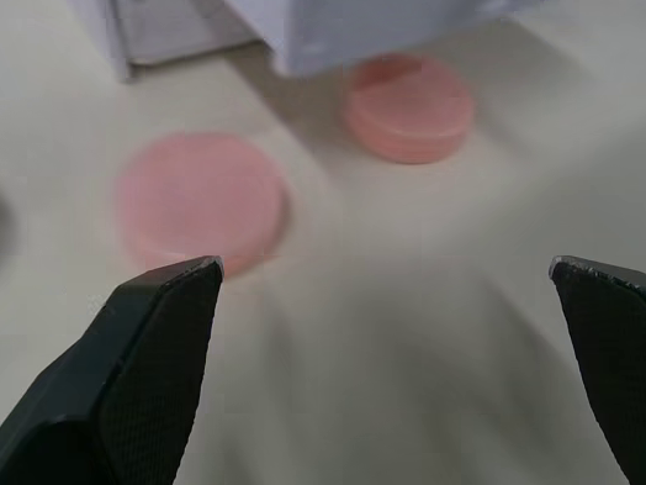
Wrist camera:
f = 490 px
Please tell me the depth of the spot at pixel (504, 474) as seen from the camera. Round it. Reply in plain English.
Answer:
About 5 in.
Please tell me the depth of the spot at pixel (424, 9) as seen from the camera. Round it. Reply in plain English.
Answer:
About 5 in.
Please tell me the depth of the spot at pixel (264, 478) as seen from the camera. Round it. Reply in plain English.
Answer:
About 5 in.
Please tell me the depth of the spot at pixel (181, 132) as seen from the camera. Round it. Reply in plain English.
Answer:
About 8 in.
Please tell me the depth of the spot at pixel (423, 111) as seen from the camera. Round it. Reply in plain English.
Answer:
About 8 in.
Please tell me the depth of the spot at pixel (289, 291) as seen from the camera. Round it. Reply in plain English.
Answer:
About 6 in.
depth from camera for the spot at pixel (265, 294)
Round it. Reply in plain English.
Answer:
Roughly 6 in.
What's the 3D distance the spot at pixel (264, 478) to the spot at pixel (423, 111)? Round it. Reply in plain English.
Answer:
About 6 in.
